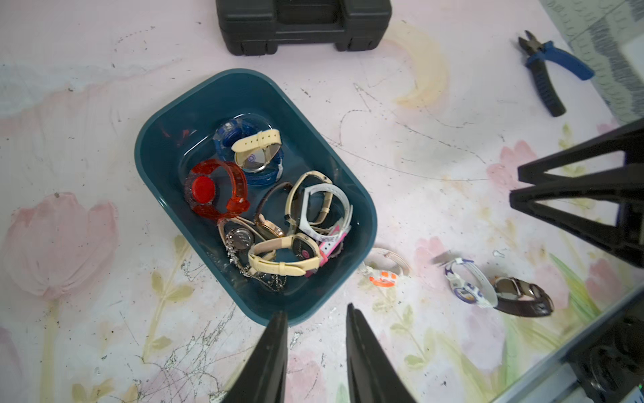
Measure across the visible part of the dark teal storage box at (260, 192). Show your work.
Actual size ≈ 16.3 cm
Edge pixels: (193, 247), (324, 140)
Apparent size = √((324 - 193)² + (247 - 140)²) = 169 px
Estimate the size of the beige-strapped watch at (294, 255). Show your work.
Actual size ≈ 7.0 cm
Edge pixels: (250, 265), (319, 250)
Apparent size = √((319 - 250)² + (265 - 250)²) = 71 px
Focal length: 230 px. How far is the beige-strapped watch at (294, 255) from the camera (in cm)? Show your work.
Depth = focal length · actual size / apparent size = 230 · 7.0 / 71 = 22.7 cm
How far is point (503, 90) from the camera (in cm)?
38.6
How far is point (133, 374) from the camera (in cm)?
23.6
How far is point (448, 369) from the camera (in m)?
0.281
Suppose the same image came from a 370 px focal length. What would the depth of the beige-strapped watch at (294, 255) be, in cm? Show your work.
Depth = focal length · actual size / apparent size = 370 · 7.0 / 71 = 36.5 cm
